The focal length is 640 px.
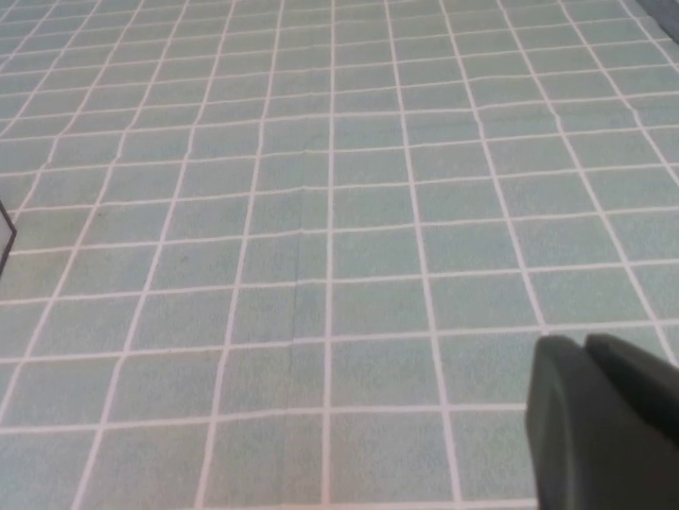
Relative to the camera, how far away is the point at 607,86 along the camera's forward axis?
0.46 m

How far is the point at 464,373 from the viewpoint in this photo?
287mm

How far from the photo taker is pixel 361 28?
584 millimetres

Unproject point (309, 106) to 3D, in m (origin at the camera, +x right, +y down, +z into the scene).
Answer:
(-0.021, -0.122, 0.485)

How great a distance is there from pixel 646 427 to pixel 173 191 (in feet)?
1.23

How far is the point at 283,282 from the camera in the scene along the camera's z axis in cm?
34.4

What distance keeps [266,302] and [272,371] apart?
0.153 feet

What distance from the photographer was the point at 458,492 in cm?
24.6

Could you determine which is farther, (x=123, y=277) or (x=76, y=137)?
(x=76, y=137)

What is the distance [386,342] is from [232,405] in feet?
0.25

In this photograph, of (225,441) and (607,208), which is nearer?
(225,441)

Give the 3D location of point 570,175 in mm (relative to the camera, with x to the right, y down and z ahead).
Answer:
(139, -55, 386)

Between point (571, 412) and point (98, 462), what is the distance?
0.24 m

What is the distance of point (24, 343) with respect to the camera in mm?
331

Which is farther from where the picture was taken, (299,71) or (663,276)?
(299,71)

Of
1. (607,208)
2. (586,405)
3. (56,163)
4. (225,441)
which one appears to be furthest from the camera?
(56,163)

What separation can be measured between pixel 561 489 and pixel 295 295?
24.2 centimetres

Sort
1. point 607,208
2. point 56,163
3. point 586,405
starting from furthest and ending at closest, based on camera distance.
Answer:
point 56,163
point 607,208
point 586,405

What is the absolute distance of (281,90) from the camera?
0.51 m

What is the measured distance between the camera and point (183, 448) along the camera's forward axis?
274mm

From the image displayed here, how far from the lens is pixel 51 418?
294 millimetres

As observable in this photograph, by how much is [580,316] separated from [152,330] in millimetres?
210

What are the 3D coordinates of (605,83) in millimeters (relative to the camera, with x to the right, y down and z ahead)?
(191, -132, 463)
